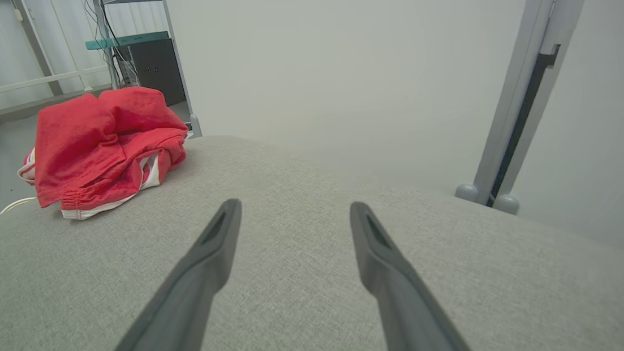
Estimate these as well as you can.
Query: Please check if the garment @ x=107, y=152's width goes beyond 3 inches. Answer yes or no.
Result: yes
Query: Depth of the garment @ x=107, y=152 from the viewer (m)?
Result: approximately 0.336 meters
